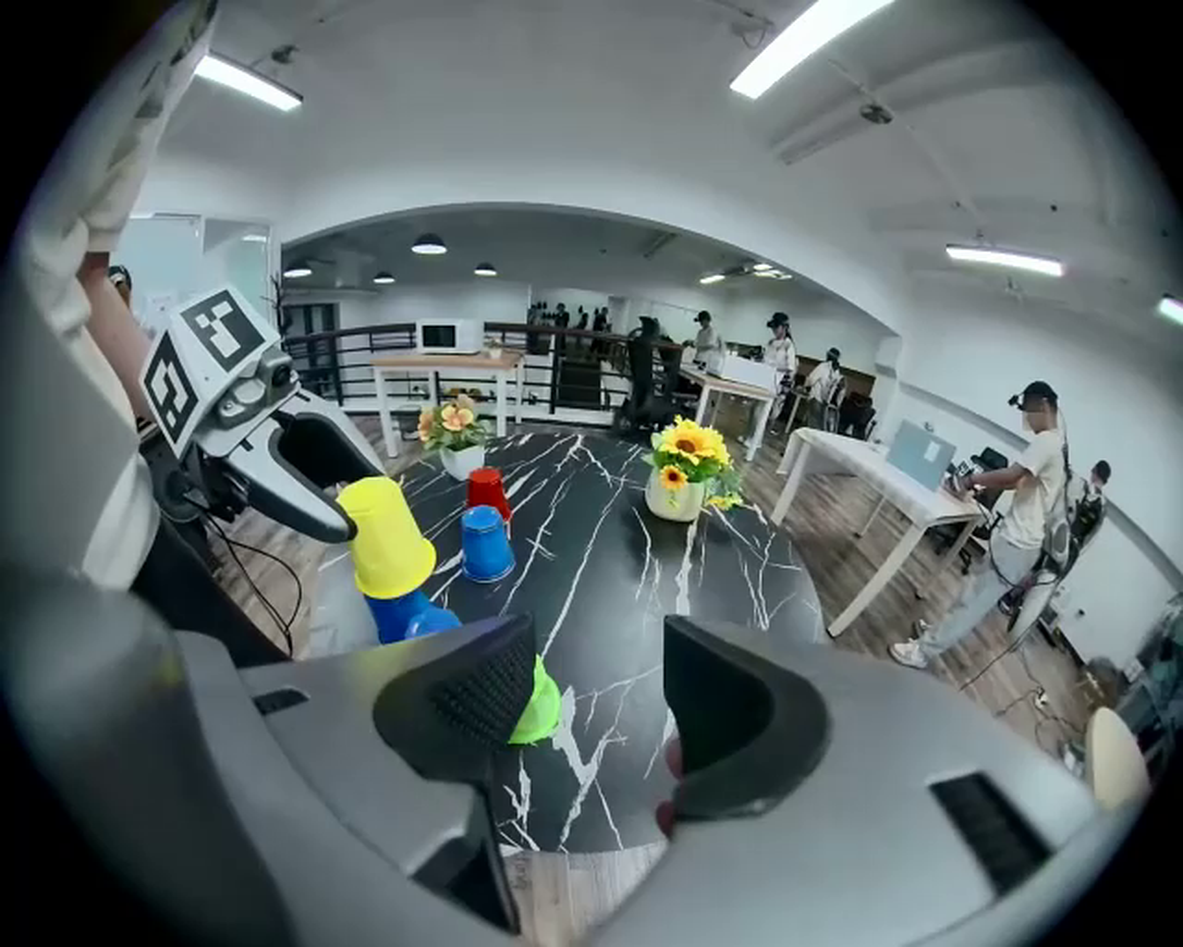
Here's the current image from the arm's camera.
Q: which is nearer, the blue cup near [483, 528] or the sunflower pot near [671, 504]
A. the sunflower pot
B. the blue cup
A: B.
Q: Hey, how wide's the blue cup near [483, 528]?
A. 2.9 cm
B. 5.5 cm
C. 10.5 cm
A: B.
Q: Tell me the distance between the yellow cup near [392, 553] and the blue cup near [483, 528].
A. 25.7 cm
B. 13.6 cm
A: B.
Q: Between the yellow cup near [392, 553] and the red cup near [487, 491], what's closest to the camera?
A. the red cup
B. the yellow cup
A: B.
